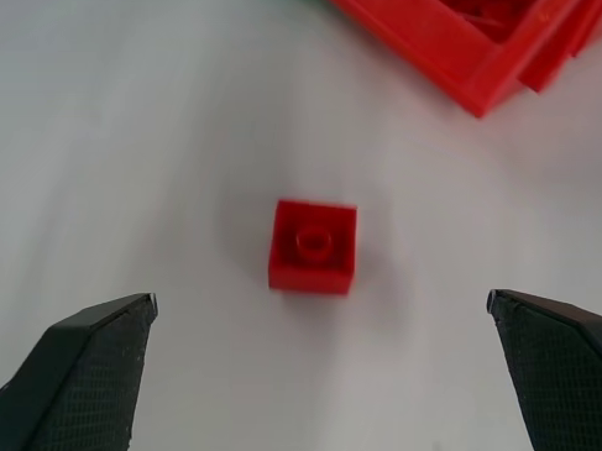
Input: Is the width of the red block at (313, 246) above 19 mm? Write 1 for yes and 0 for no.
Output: 1
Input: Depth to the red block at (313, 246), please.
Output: 0.191 m.
